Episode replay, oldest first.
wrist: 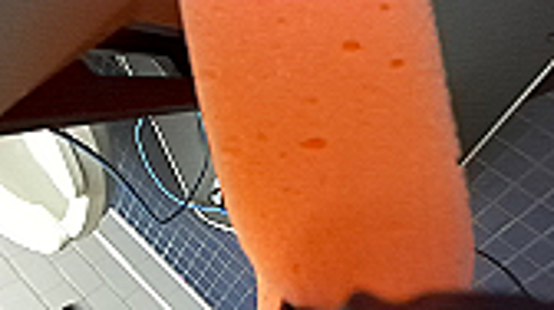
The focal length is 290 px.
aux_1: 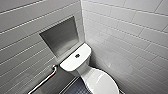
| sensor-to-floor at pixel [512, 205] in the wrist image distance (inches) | 21.8 |
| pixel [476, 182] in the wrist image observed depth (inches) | 22.5 |
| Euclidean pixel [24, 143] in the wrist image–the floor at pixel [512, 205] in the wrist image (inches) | 39.1 |
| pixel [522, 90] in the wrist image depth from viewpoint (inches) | 11.1 |
